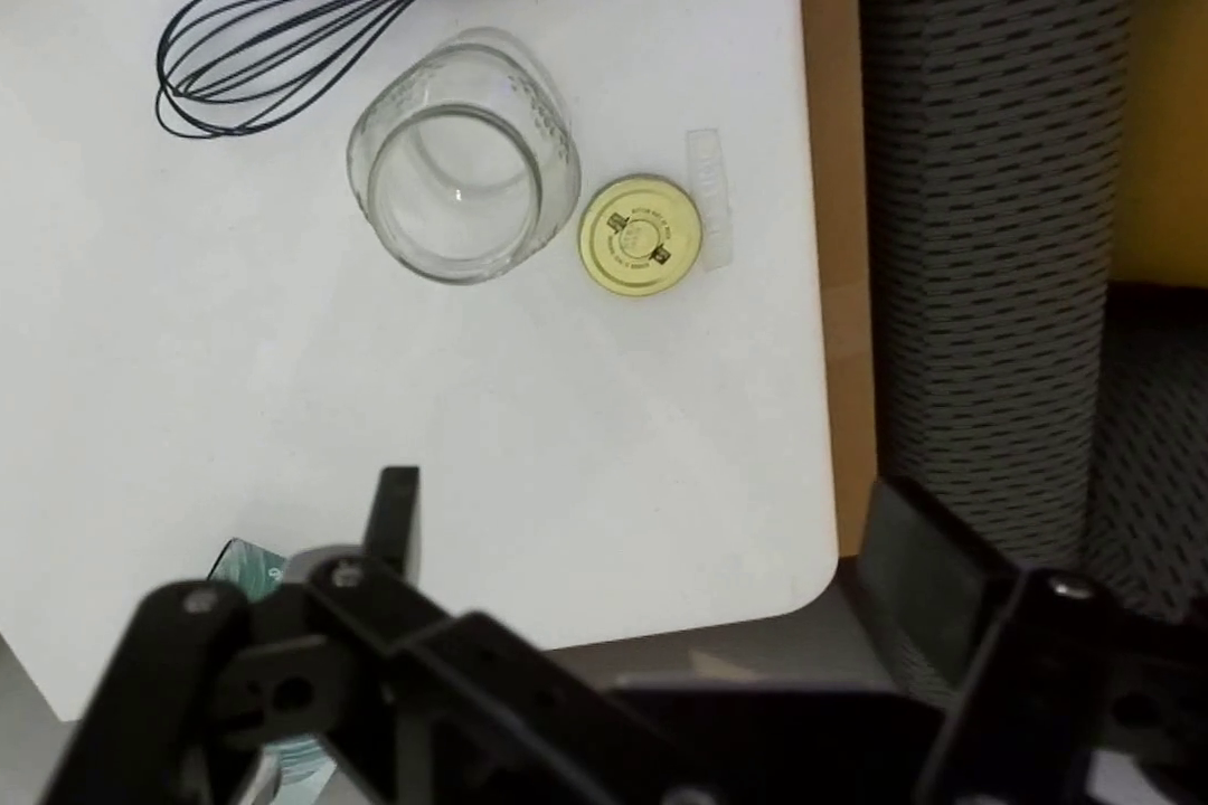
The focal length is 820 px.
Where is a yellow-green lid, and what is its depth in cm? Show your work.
Pixel: (641, 236)
Edge pixels: (578, 235), (701, 235)
Size in the image = 701 - 578 = 123 px
True size ≈ 6.6 cm
Distance from the camera = focal length * true size / size in the image = 820 * 6.6 / 123 = 44.0 cm
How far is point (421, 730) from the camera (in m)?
0.093
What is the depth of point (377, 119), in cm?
30.4
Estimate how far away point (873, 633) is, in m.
0.769
